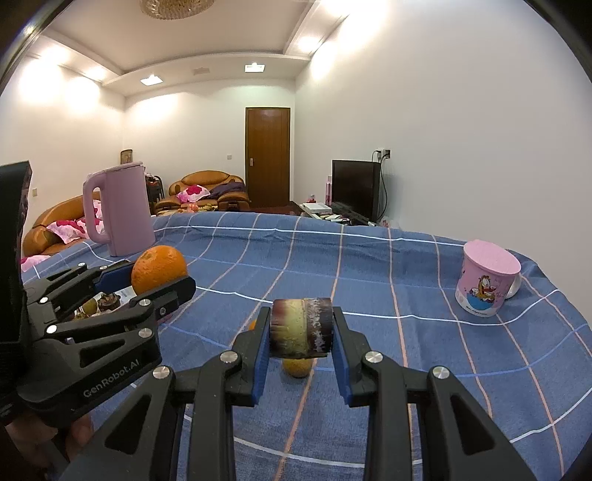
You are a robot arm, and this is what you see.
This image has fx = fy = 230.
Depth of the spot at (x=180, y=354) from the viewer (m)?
Around 0.194 m.
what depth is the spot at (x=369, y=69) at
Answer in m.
Around 1.404 m.
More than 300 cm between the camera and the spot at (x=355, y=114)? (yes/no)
No
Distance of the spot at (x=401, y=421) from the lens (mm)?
The spot at (x=401, y=421) sits about 43 mm away.
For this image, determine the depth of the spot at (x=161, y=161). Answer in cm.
352.8 cm from the camera.
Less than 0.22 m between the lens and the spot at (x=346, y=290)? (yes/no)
No
